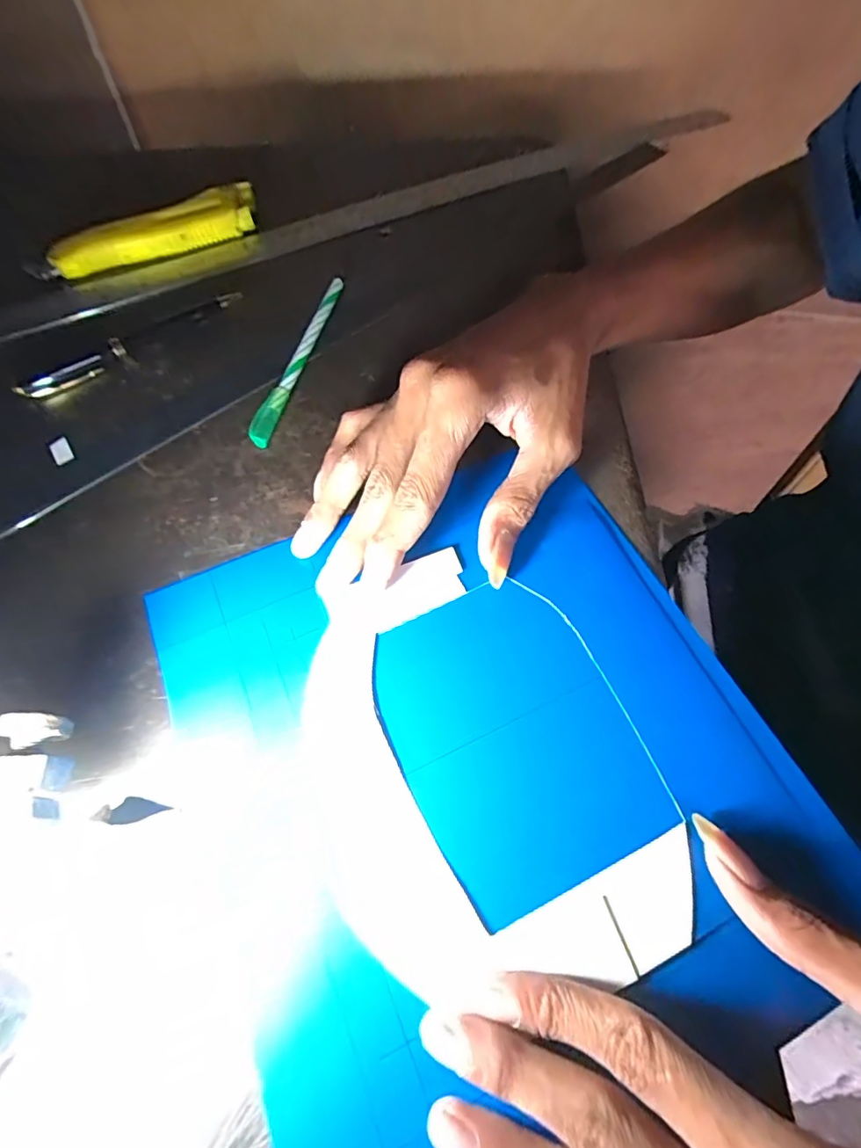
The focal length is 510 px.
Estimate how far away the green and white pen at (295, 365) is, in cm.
29.7
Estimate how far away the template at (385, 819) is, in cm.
19.0
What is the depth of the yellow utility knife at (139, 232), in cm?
35.0
